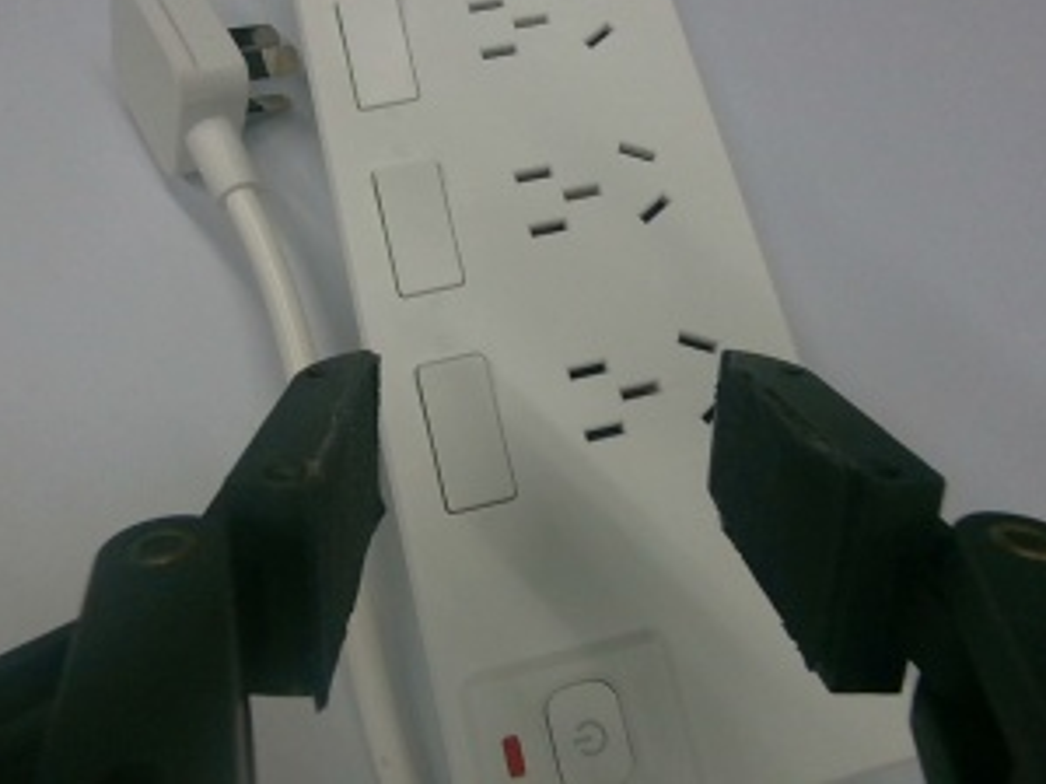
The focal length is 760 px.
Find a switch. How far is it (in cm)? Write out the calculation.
Location: (582, 708)
Edge pixels: (553, 744), (625, 726)
Size in pixels = √((625 - 553)² + (744 - 726)²) = 74 px
Actual size ≈ 1.3 cm
Distance from the camera = focal length · actual size / size in pixels = 760 · 1.3 / 74 = 13.4 cm
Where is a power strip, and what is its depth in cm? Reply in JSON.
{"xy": [557, 267], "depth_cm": 15.7}
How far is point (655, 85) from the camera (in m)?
0.168
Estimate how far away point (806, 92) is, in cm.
19.6
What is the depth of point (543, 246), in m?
0.158
